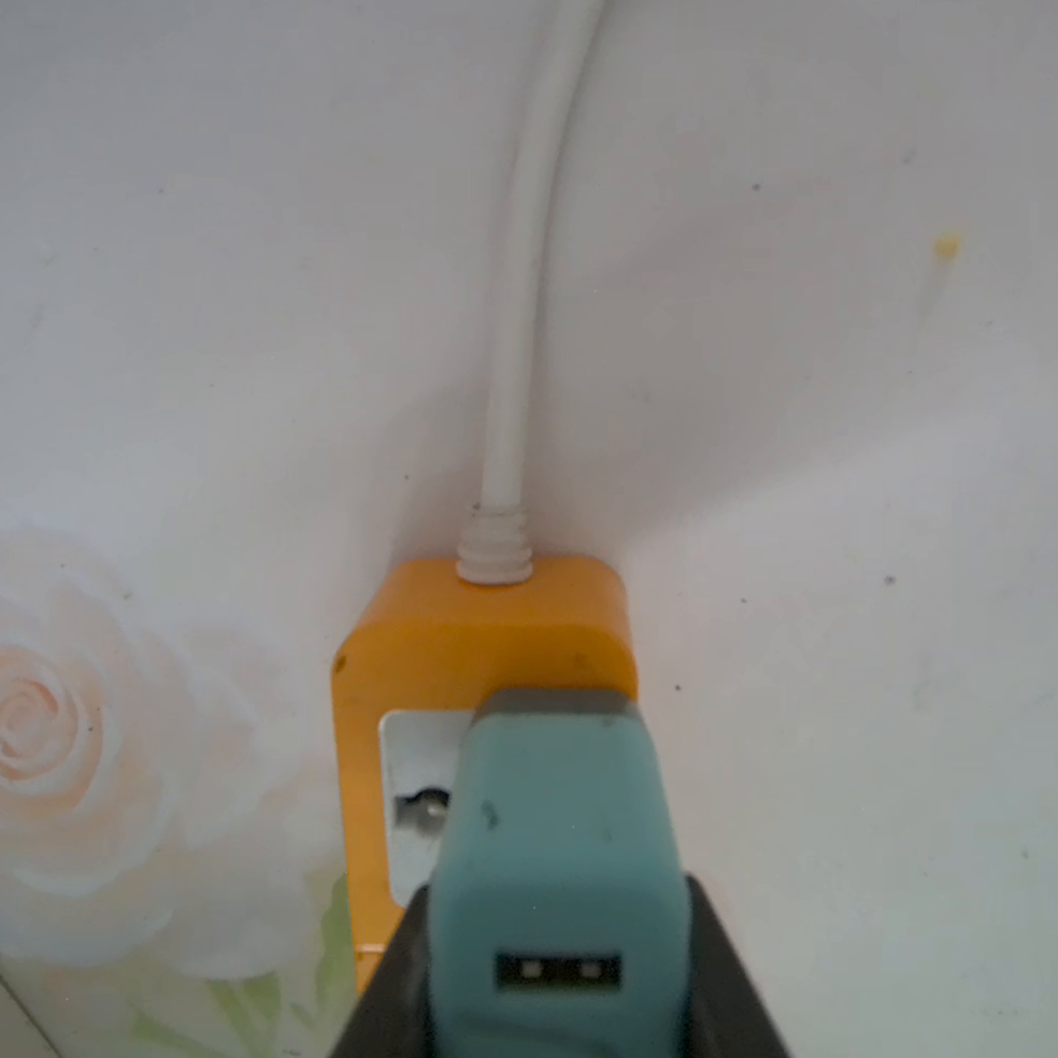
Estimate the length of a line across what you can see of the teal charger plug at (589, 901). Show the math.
True size ≈ 2.7 cm
Edge pixels: (428, 901), (689, 901)
Size in the image = 689 − 428 = 261 px
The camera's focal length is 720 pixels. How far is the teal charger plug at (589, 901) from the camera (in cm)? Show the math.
Depth = focal length × true size ÷ size in the image = 720 × 2.7 ÷ 261 = 7.4 cm
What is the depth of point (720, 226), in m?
0.13
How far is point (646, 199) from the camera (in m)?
0.13
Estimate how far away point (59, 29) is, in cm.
13.6
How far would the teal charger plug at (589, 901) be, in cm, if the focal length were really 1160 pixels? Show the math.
Depth = focal length × true size ÷ size in the image = 1160 × 2.7 ÷ 261 = 12.0 cm
